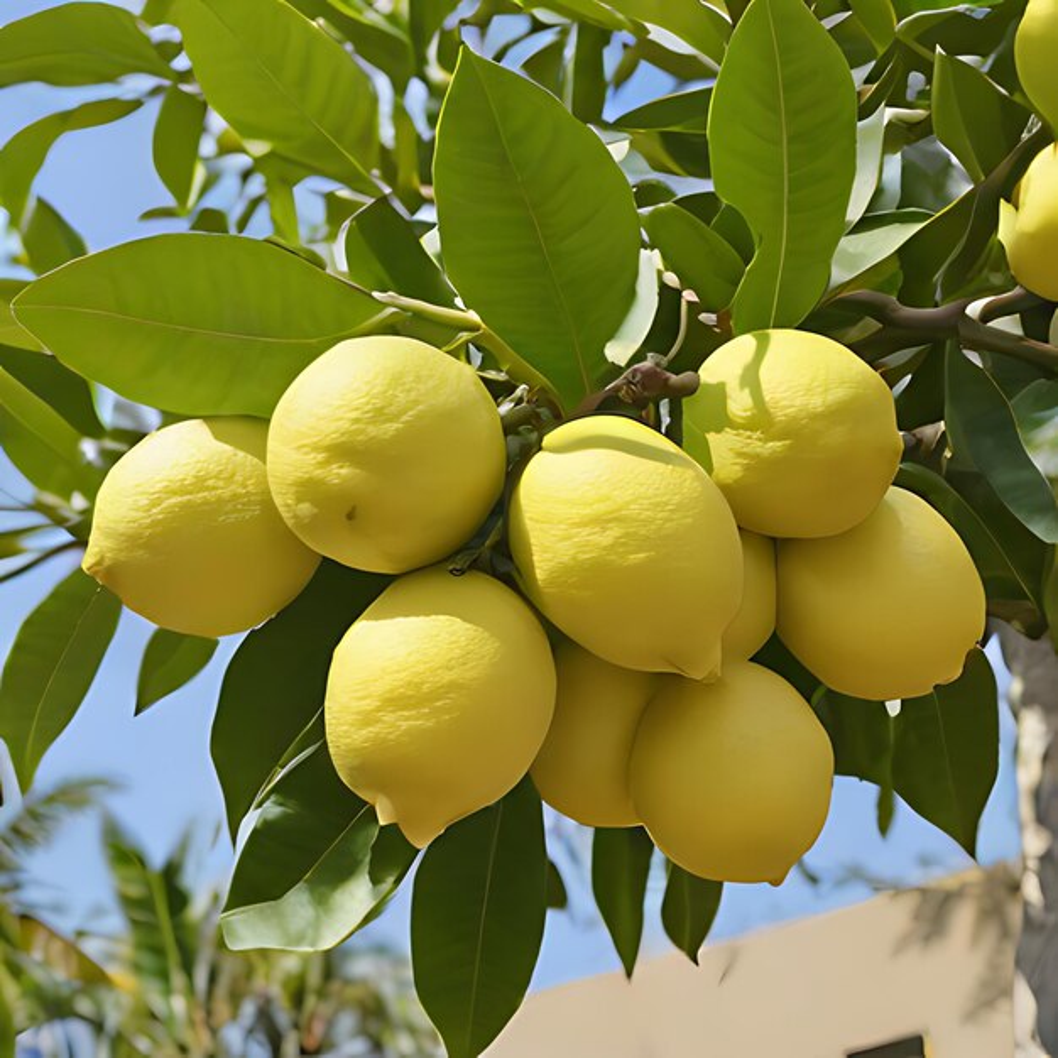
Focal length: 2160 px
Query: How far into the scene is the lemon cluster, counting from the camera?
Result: It's 61.6 centimetres away.
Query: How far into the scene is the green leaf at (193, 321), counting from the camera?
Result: It's 66.8 centimetres away.
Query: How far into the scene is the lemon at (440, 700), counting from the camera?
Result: It's 61.3 centimetres away.
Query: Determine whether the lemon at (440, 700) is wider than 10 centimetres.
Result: No
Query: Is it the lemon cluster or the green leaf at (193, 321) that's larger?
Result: The lemon cluster, by longest dimension.
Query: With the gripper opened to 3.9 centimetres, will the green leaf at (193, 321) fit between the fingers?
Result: No
